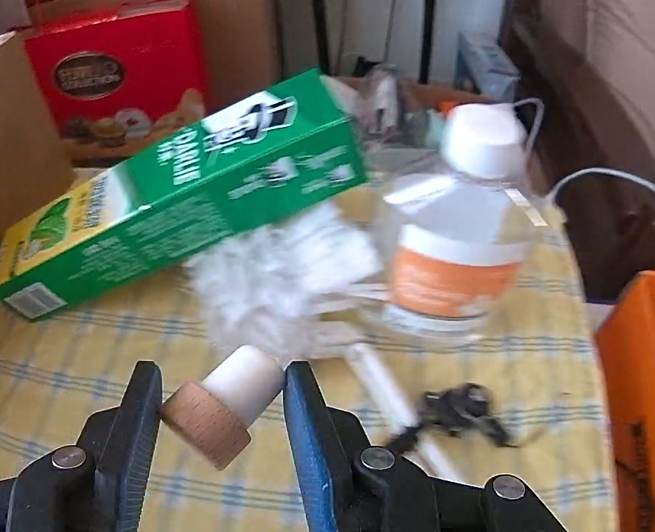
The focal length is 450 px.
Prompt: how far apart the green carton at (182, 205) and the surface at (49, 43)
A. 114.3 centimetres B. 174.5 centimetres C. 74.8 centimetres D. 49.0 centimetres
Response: D

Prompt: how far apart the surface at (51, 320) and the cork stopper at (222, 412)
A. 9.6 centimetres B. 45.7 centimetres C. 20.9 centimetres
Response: C

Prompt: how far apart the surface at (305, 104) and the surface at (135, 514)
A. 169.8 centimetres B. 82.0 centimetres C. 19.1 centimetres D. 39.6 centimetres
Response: C

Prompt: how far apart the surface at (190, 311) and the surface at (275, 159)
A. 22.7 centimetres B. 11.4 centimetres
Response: B

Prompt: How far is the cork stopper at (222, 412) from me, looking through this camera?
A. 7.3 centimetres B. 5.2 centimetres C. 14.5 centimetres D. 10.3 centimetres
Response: D

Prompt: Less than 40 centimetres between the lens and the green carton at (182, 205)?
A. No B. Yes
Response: B

